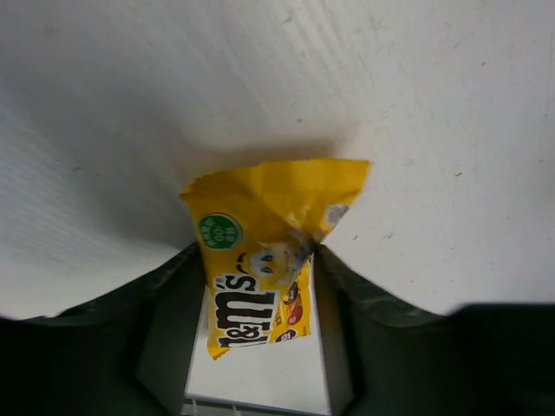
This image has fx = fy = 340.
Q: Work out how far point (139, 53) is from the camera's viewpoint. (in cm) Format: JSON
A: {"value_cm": 8.7}
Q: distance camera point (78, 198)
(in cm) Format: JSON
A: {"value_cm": 11.5}
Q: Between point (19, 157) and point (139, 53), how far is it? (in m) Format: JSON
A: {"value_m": 0.049}
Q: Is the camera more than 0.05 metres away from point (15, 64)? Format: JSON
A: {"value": true}
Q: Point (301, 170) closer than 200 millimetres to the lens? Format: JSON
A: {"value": true}
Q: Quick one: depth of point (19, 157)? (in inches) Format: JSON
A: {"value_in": 3.9}
